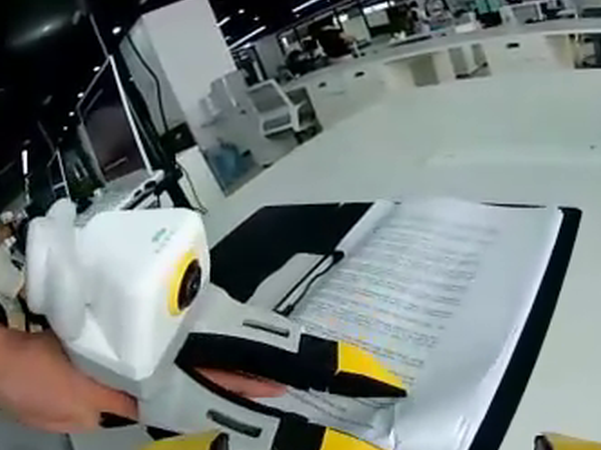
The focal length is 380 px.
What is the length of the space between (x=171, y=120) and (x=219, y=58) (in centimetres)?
98.3

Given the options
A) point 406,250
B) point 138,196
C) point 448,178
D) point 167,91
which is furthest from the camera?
point 167,91

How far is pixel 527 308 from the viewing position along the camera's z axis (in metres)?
0.216

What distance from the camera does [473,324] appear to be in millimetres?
226

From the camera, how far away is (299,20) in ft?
17.178

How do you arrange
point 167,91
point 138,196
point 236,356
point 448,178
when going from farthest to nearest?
point 167,91
point 138,196
point 448,178
point 236,356

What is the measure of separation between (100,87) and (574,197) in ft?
2.616

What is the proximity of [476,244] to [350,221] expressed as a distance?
7.20 inches

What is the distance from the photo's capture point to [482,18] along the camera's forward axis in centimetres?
450.6

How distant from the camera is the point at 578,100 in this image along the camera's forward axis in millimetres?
531

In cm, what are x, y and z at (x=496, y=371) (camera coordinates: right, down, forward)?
(11.1, 8.3, 18.6)

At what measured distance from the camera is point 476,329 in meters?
0.219

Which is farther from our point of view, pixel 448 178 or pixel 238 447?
pixel 448 178

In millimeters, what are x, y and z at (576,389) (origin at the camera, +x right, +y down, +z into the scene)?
(148, 88, 154)

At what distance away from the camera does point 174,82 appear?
4180mm

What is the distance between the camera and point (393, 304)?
0.907 ft

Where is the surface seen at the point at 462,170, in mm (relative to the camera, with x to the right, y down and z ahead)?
(202, -73, 451)

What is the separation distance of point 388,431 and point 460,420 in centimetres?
4.0

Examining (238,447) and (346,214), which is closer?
(238,447)

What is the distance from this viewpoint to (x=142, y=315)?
0.131 m

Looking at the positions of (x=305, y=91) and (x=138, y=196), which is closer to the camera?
(x=138, y=196)

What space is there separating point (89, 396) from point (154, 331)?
2.75 inches

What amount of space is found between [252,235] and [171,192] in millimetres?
395
